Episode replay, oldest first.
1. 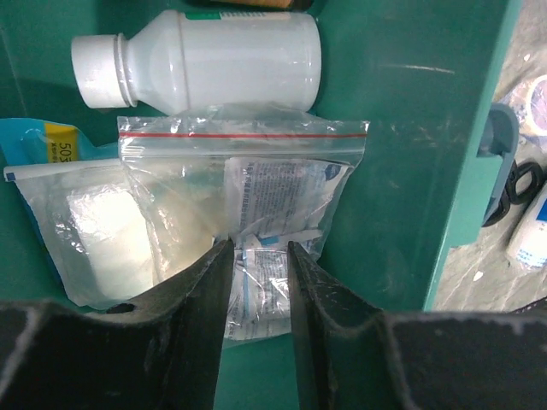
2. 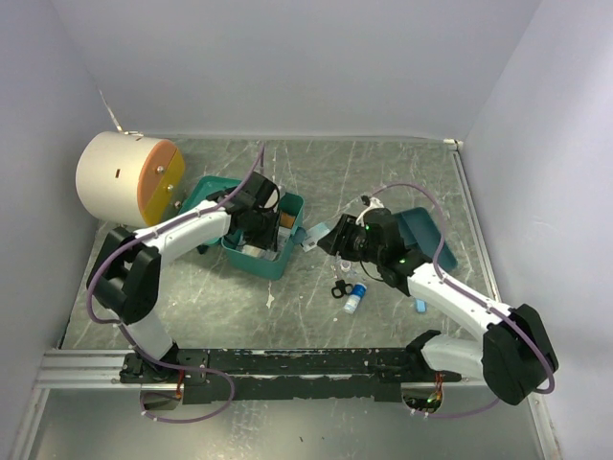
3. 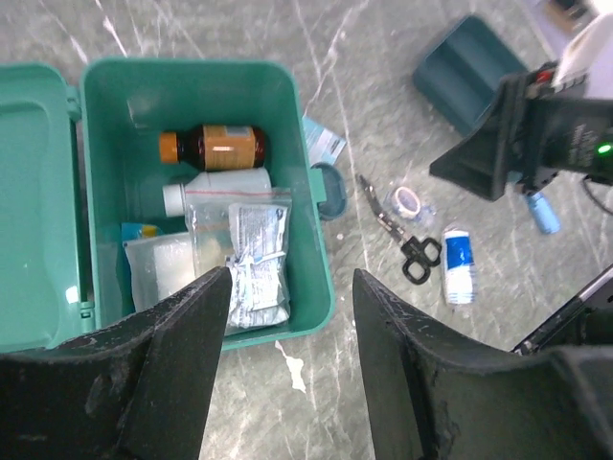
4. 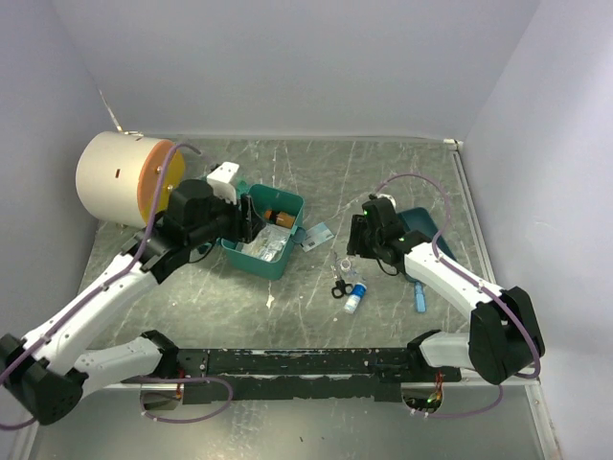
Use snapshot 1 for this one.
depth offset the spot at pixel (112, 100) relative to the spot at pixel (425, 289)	3.5cm
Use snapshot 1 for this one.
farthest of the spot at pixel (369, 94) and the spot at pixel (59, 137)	the spot at pixel (59, 137)
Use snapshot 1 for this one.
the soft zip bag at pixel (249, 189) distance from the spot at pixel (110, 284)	10.3cm
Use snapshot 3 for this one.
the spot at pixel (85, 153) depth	24.6cm
